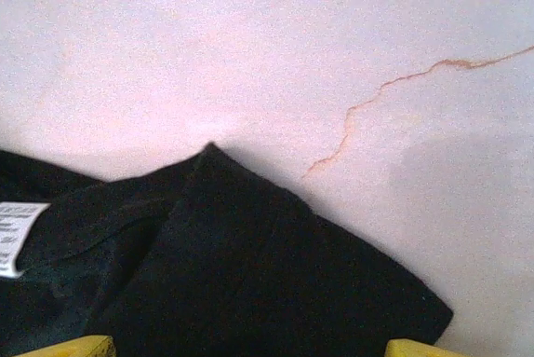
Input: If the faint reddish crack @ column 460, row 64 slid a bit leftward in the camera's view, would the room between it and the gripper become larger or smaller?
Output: Smaller.
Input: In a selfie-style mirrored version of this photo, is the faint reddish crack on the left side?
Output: Yes.
